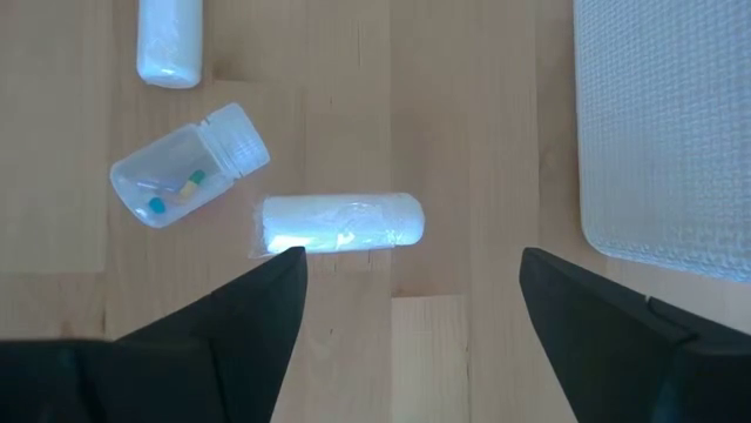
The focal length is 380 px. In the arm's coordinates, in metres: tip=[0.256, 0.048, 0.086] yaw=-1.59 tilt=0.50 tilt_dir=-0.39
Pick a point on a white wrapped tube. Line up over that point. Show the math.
White wrapped tube: pixel (342, 223)
Spot straight below the gripper: (358, 266)
Gap right in the picture ≈ -0.011 m
Gap up in the picture ≈ 0.021 m
Picture right, in the arm's axes = (cos(yaw), sin(yaw)) = (cos(-1.59), sin(-1.59)) = (-0.019, -1.000)
Picture up, in the arm's axes = (-sin(yaw), cos(yaw)) = (1.000, -0.019)
Move = gap right * picture right + gap up * picture up = -0.011 * (-0.019, -1.000) + 0.021 * (1.000, -0.019) = (0.021, 0.011) m
Goal = tip + move = (0.256, 0.048) + (0.021, 0.011) = (0.277, 0.059) m
Distance to move = sqrt(0.021^2 + 0.011^2) = 0.024 m
Lined up already (within 0.02 m)? 0.024 >= 0.02, so no
